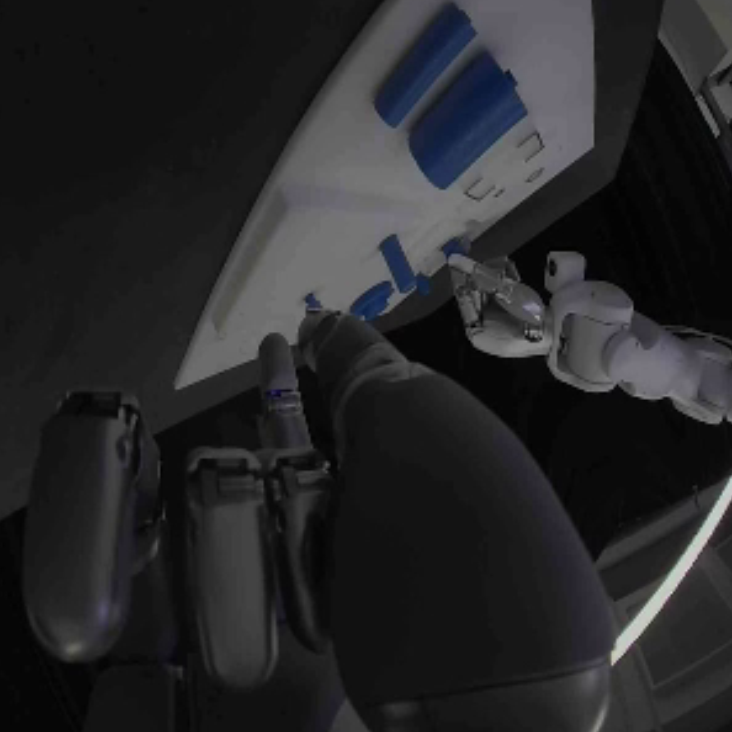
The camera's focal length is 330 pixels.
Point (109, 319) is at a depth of 5.7 in.
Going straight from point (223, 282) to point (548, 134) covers 10.7 in.
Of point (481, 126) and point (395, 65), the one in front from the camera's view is point (395, 65).
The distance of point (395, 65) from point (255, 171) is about 2.8 in.
